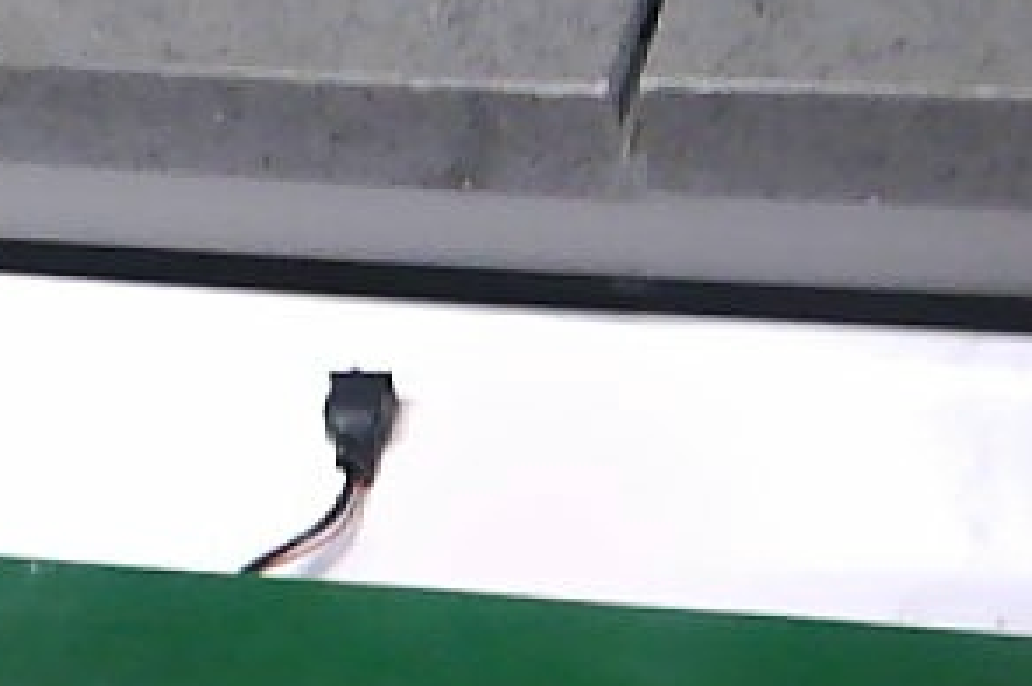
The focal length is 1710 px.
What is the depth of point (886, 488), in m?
0.49
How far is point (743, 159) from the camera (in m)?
0.49
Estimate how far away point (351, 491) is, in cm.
51.1
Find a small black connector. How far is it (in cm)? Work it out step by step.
Pixel: (362, 404)
Edges: (362, 372), (362, 481)
Span in pixels = 481 - 372 = 109 px
True span: about 3.5 cm
Distance = focal length * true span / span in pixels = 1710 * 3.5 / 109 = 54.9 cm
